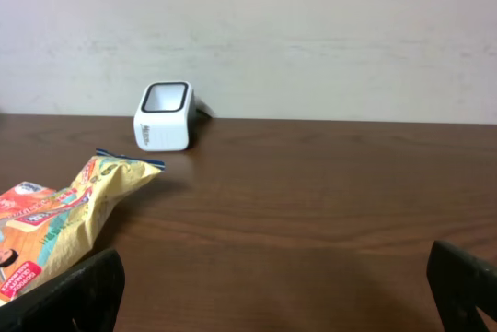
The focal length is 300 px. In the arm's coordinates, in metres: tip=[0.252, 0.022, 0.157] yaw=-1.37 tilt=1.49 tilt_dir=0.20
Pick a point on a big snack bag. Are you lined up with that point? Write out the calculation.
Big snack bag: at (40, 224)
Where the gripper would land if lowered vertically: below the image
Offset right in the image ≈ -0.218 m
Offset up in the image ≈ 0.147 m
Image right, in the arm's axes = (cos(yaw), sin(yaw)) = (cos(-1.37), sin(-1.37)) = (0.199, -0.980)
Image up, in the arm's axes = (-sin(yaw), cos(yaw)) = (0.980, 0.199)
Move = offset right × image right + offset up × image up = -0.218 × (0.199, -0.980) + 0.147 × (0.980, 0.199) = (0.101, 0.243) m
Goal = tip + move = (0.252, 0.022) + (0.101, 0.243) = (0.353, 0.265) m
Distance to move = √(0.101² + 0.243²) = 0.263 m
Lined up (within 0.02 m)? 0.263 ≥ 0.02, so no
